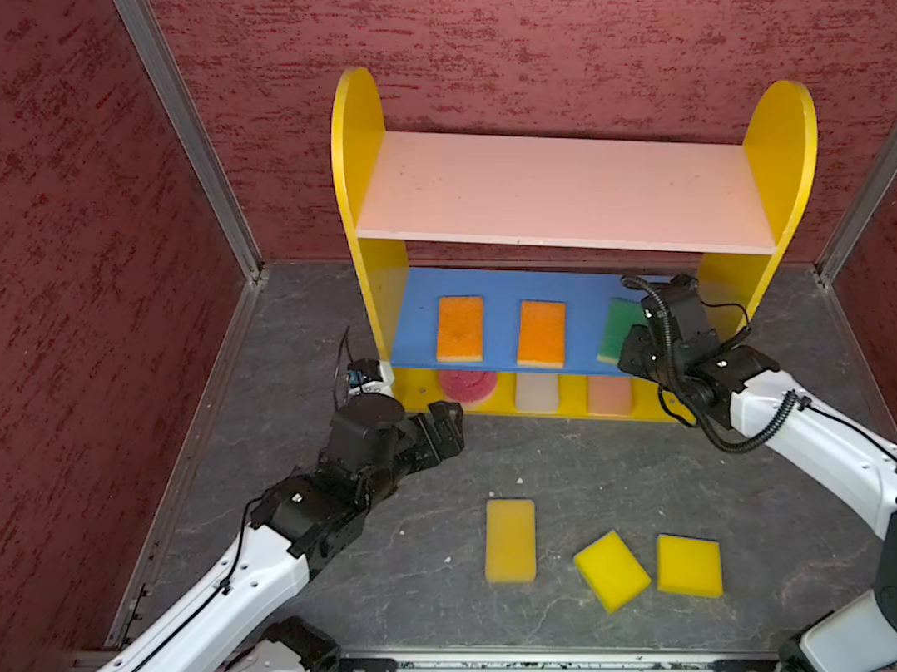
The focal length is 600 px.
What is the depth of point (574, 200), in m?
0.75
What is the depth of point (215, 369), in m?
1.13
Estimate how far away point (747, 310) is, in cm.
77.3
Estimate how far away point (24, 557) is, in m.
0.69
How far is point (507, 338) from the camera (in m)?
0.92
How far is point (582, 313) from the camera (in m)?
0.97
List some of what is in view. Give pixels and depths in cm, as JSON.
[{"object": "pale yellow sponge", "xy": [510, 527], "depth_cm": 87.9}, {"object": "round pink smiley sponge", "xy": [468, 386], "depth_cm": 99.8}, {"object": "white sponge", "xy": [536, 392], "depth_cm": 99.6}, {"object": "peach orange sponge", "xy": [606, 395], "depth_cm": 100.1}, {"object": "orange sponge", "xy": [460, 320], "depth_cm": 93.9}, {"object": "orange sponge", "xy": [540, 324], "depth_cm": 93.7}]
